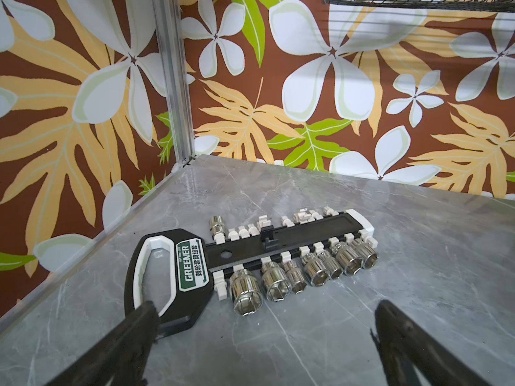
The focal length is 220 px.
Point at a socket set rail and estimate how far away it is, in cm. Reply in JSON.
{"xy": [331, 240], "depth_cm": 29.6}
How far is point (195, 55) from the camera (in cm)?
46.5
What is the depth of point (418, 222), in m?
0.367
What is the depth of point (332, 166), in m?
0.523
